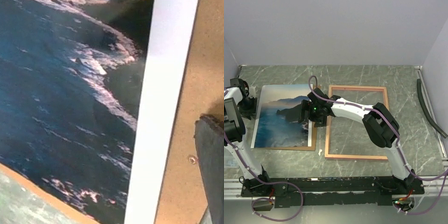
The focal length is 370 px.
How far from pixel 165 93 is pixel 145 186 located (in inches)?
2.56

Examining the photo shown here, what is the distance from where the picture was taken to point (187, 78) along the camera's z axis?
0.15m

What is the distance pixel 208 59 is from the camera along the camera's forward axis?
138 mm

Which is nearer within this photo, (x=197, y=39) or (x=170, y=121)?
(x=197, y=39)

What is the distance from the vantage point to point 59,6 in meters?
0.16

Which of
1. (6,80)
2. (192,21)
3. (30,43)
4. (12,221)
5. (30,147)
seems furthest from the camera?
(12,221)

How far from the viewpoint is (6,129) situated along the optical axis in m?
0.25

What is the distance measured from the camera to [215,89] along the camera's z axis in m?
0.14

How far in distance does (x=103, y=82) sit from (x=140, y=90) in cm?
1.9

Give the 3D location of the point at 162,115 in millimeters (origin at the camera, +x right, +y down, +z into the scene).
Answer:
(22, 1, 166)

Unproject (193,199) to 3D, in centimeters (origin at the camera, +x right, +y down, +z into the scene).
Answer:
(4.0, 4.2, 18.6)

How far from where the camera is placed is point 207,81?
14.3 cm

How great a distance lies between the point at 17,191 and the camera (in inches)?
11.85

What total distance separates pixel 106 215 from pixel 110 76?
0.355 feet

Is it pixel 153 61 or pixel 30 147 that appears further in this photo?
pixel 30 147

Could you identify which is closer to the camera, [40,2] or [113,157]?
[40,2]

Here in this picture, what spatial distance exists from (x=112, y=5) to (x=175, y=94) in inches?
1.78

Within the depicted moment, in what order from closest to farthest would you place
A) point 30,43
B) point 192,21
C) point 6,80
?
point 192,21
point 30,43
point 6,80

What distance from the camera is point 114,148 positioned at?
0.646 ft

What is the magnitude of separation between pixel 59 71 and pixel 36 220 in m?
0.17

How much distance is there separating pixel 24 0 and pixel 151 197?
121mm

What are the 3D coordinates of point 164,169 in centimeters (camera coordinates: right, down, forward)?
(2.5, 2.7, 18.5)

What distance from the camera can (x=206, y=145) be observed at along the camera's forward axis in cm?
13.5
